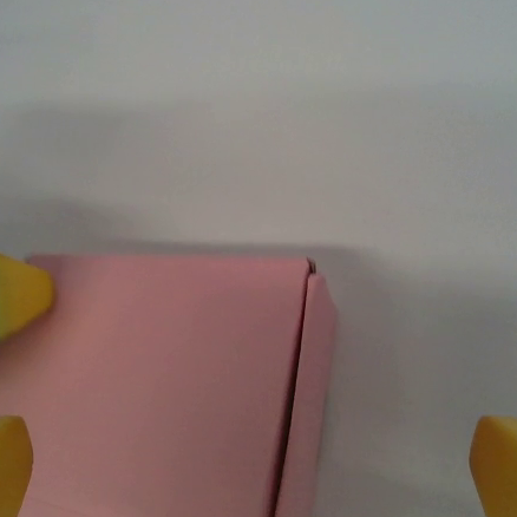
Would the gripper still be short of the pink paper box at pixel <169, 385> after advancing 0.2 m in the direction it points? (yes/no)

No.

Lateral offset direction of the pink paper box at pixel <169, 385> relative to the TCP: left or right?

Left.

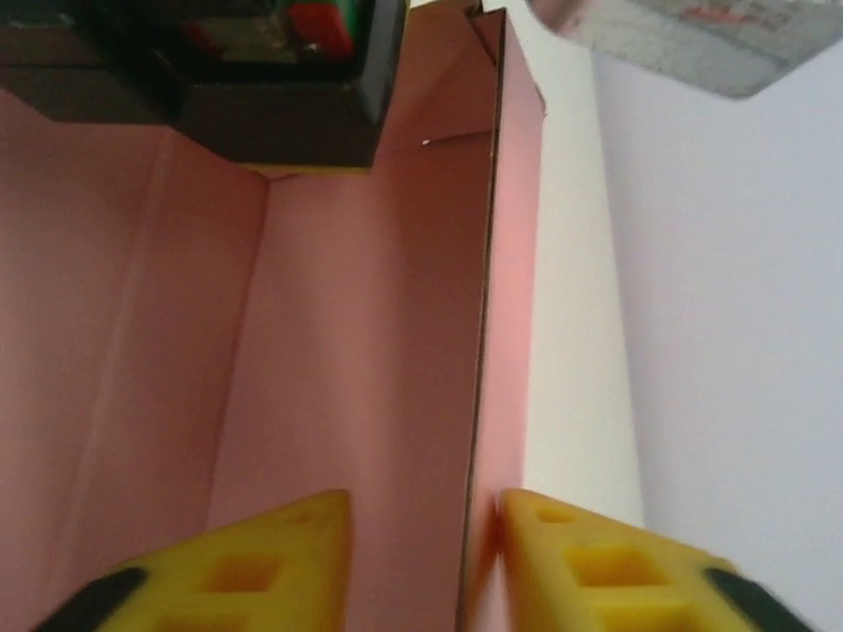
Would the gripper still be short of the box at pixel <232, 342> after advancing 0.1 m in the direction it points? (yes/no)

No.

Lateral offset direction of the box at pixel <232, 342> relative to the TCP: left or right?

Left.

